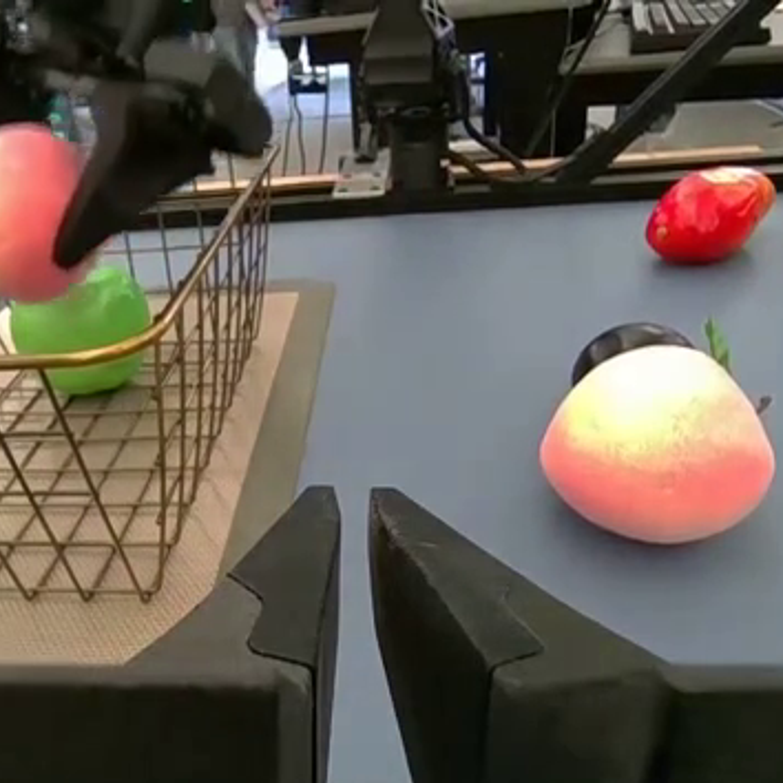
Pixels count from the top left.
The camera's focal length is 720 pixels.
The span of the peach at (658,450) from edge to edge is 77 millimeters.
